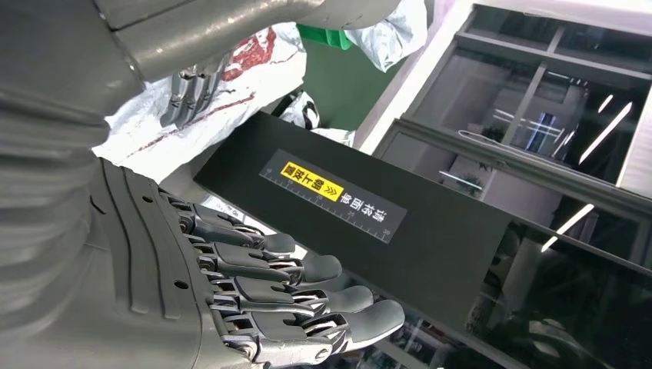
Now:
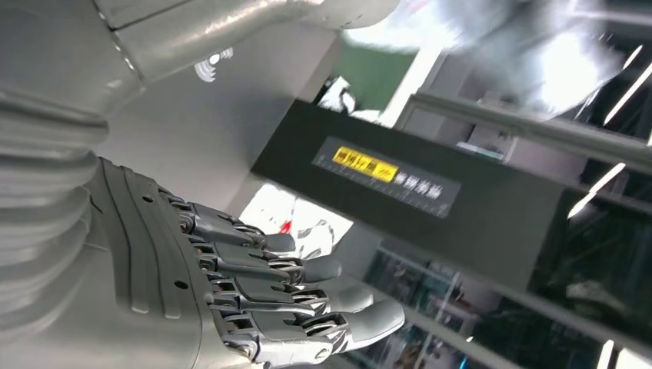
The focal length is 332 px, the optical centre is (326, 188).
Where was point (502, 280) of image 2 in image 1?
[440, 316]
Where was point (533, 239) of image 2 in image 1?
[476, 273]
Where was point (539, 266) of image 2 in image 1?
[480, 303]
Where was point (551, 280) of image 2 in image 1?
[491, 319]
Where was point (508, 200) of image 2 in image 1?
[454, 229]
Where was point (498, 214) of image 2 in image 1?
[442, 244]
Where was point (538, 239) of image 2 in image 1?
[481, 273]
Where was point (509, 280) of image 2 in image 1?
[447, 317]
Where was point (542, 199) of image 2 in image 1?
[488, 231]
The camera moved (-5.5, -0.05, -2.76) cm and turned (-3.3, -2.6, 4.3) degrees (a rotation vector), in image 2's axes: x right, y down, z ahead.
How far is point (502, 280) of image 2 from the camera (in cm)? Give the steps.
Same point in image 1: (440, 316)
Lens distortion: small
Without the rotation = (440, 316) rotated by (3.3, 2.6, -4.3) degrees = (463, 287)
Shift in x = 463 - 502 = -39 px
Pixels from centre = 463 - 326 = 137 px
Depth = (focal length * move right - pixels from centre * move ahead) / shift = (332 * (-5.5) - 137 * (-2.76)) / (-39) = (-1826 - (-378.12)) / (-39) = -1447.88 / (-39) = 37.1 cm
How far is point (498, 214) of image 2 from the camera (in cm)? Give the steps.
Same point in image 1: (442, 244)
Lens distortion: small
Without the rotation = (442, 244) rotated by (3.3, 2.6, -4.3) degrees = (461, 216)
Shift in x = 461 - 498 = -37 px
Pixels from centre = 461 - 326 = 135 px
Depth = (focal length * move right - pixels from centre * move ahead) / shift = (332 * (-5.5) - 135 * (-2.76)) / (-37) = (-1826 - (-372.6)) / (-37) = -1453.4 / (-37) = 39.3 cm
